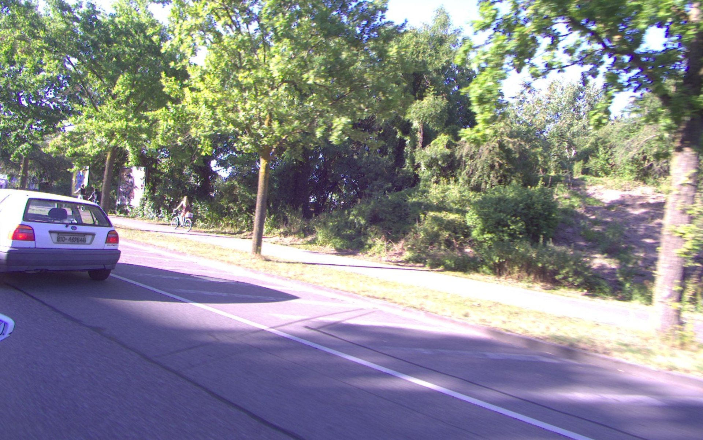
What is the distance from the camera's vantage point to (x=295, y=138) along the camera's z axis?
1093 centimetres

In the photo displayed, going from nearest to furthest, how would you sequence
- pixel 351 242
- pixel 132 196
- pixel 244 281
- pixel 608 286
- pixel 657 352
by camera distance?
pixel 657 352, pixel 244 281, pixel 608 286, pixel 351 242, pixel 132 196

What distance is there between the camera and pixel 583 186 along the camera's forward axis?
1893 centimetres

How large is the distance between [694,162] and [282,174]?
18.0m

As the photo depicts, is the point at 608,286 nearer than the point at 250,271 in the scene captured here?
No

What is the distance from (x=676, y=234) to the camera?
240 inches

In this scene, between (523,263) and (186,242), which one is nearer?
(523,263)

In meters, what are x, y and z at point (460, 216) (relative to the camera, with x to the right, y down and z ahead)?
(4.87, -0.59, 16.40)

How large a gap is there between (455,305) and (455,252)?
643 cm

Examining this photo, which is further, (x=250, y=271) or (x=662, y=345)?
(x=250, y=271)

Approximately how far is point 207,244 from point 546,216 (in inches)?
545

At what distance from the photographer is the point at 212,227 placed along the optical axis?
20.9 metres

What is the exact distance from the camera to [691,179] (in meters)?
6.09

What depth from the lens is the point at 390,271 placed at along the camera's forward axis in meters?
12.1

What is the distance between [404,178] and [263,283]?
47.4ft

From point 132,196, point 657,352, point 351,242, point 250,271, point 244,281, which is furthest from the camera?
point 132,196

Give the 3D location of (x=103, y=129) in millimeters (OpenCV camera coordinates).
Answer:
(-8879, -3430, 12846)

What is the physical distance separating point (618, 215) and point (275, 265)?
1514cm

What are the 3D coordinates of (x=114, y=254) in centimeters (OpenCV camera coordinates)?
(-385, 38, 582)

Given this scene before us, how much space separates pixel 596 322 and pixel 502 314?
2071 millimetres

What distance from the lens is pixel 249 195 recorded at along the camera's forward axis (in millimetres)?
19569

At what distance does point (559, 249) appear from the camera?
13012 millimetres

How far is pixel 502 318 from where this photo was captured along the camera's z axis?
7441 millimetres
